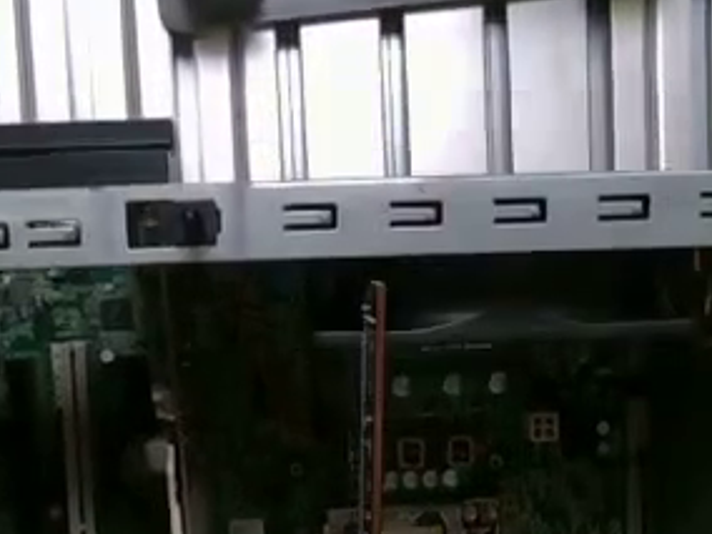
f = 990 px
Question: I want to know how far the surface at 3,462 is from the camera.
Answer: 35.6 centimetres

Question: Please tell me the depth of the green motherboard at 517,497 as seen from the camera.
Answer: 37.4 centimetres

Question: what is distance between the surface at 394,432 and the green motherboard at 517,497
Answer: 5.4 centimetres

